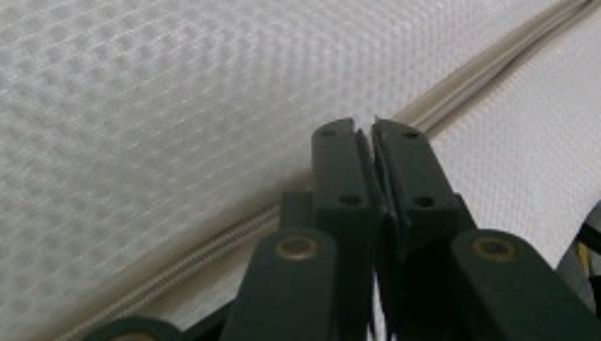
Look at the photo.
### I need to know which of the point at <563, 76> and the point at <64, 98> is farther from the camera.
The point at <563, 76>.

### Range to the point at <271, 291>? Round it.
Maybe 6 cm.

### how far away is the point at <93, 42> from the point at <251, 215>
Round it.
I'd say 5 cm.

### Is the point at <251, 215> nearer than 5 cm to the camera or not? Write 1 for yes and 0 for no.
0

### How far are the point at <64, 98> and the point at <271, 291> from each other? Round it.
The distance is about 7 cm.

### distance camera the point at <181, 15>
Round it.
It's roughly 13 cm from the lens.

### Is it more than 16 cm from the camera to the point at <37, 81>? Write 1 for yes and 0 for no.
0

